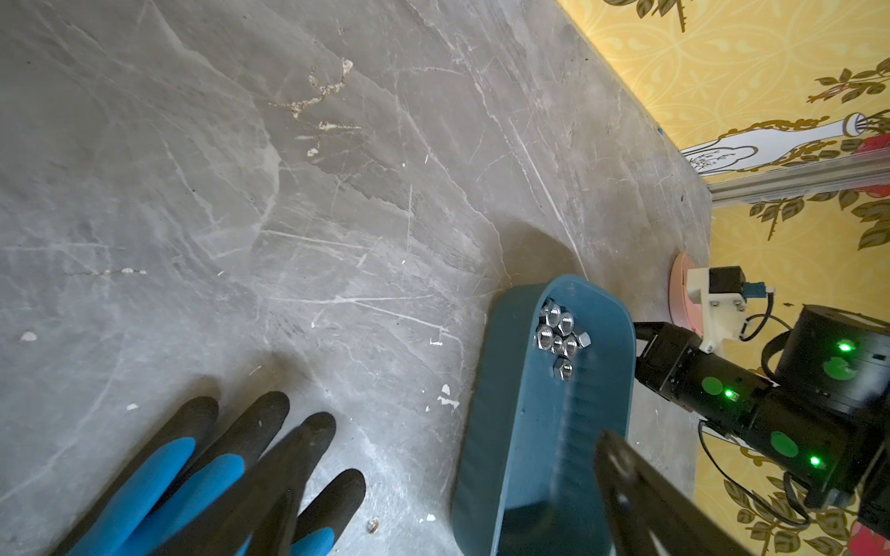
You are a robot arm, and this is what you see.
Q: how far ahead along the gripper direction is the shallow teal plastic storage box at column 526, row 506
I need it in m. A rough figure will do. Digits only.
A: 0.11
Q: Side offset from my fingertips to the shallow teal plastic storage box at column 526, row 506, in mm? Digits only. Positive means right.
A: +80
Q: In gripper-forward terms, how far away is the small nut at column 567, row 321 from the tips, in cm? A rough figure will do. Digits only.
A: 22
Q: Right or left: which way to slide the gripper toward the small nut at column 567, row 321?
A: right
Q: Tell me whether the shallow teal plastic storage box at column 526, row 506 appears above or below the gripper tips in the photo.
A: below
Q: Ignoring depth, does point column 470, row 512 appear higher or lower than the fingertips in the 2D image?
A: lower
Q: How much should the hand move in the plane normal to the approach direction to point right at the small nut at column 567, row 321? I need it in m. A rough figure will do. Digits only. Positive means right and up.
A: [+0.13, -0.11]
